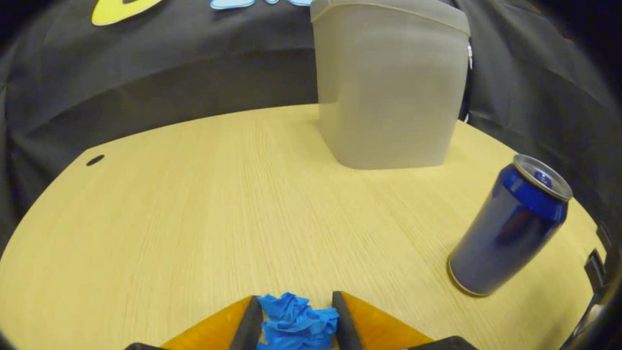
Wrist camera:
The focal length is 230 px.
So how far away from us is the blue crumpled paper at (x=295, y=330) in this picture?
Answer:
Roughly 0.100m
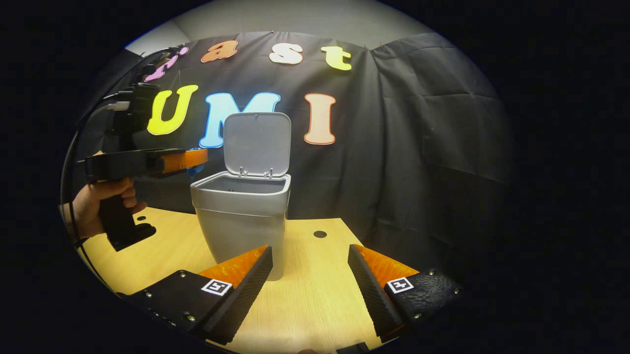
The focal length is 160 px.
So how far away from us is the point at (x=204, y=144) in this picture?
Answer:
Roughly 0.567m
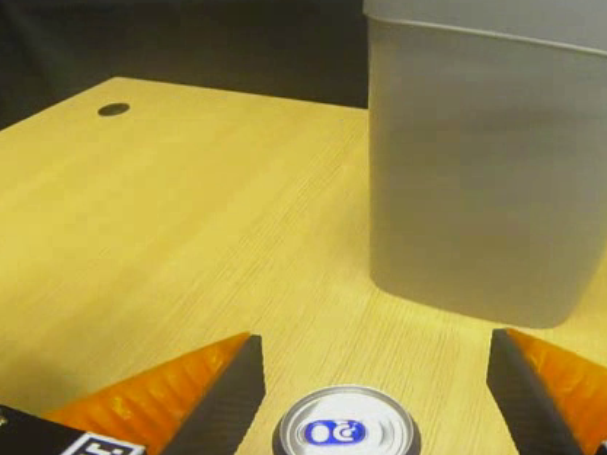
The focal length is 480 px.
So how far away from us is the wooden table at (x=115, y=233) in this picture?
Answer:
Roughly 0.445m
